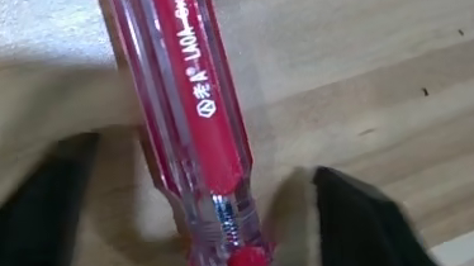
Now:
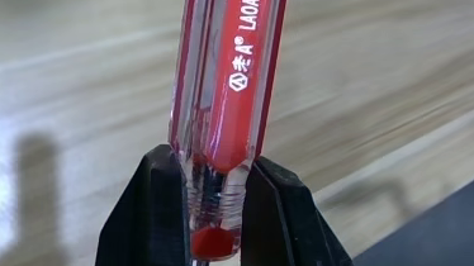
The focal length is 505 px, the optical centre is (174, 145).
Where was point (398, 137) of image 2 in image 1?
out of view
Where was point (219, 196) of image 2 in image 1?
moved
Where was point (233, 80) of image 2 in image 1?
moved
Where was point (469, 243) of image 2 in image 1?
out of view
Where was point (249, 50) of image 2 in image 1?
moved
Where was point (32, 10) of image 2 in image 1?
out of view
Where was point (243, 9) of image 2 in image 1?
moved
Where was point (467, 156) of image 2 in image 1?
out of view
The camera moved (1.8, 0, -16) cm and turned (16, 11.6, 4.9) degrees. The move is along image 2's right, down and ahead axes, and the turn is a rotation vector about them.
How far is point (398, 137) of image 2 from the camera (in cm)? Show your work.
Match in image 1: out of view, so can't triangulate
Depth by eye ~ 38.9 cm
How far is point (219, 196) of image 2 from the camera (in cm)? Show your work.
Match in image 1: it moved, so can't triangulate
Depth by eye ~ 12.3 cm
